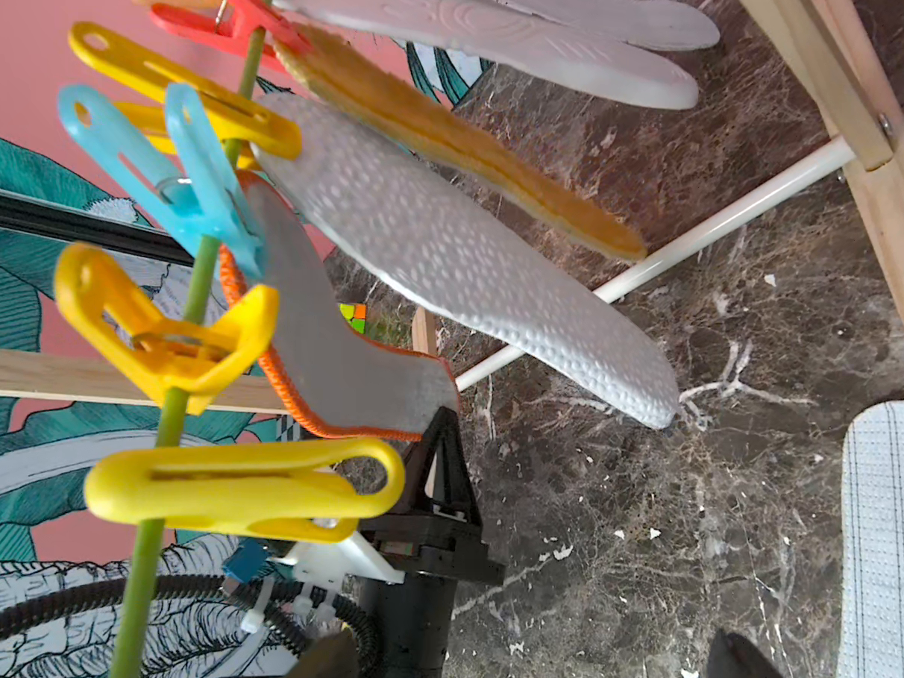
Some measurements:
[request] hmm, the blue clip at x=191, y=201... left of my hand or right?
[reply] Going by the photo, left.
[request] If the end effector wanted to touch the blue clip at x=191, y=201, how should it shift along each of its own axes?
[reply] Move the gripper 0.093 meters left, 0.065 meters up and 0.079 meters forward.
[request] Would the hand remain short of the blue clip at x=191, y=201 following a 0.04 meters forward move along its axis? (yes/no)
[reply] Yes
